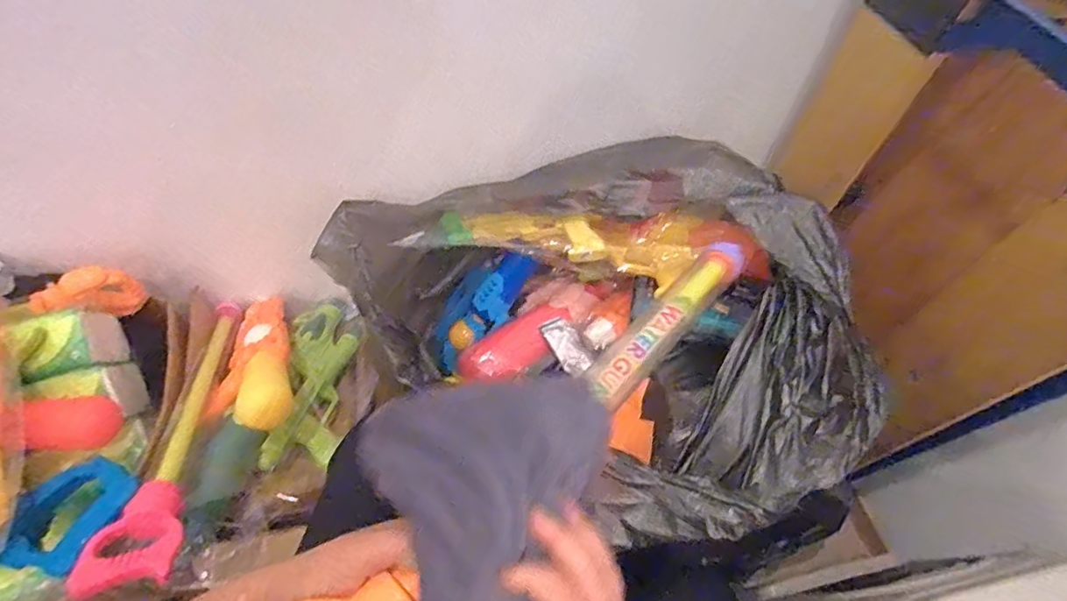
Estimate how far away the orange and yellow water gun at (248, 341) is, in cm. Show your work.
Endpoints: (270, 296), (224, 413)
Actual size ~ 19.8 cm
Size in pixels = sqrt((270 - 224)**2 + (413 - 296)**2) = 126 px
Focal length ~ 520 px
Depth = focal length * actual size / size in pixels = 520 * 19.8 / 126 = 81.7 cm
